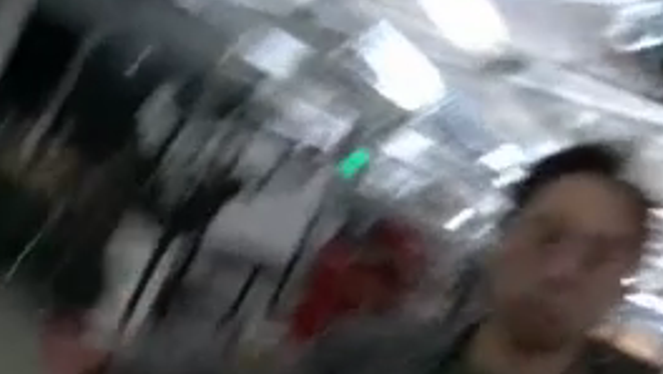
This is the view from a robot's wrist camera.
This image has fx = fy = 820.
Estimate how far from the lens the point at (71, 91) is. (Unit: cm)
The point at (71, 91) sits about 397.0cm away.
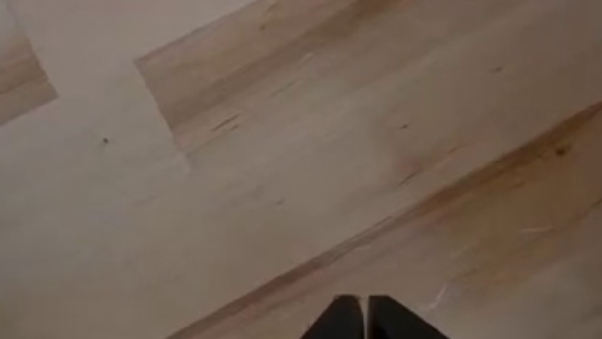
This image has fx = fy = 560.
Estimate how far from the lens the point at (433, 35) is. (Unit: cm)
The point at (433, 35) sits about 21.6cm away.
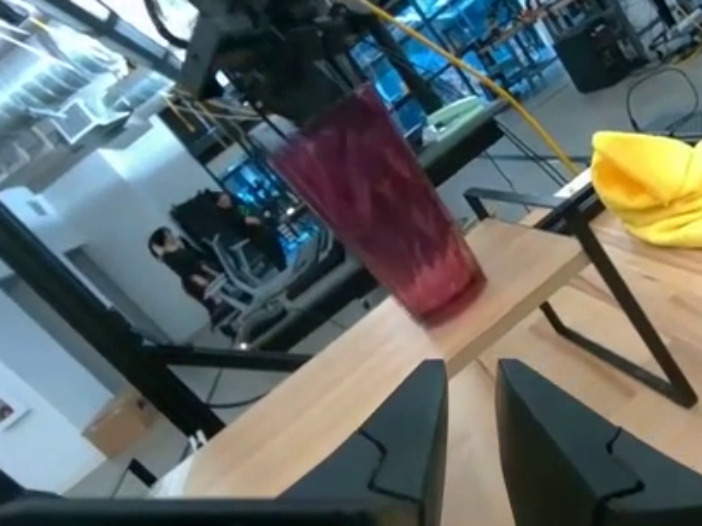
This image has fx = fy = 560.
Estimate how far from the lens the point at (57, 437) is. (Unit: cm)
The point at (57, 437) sits about 479.0cm away.
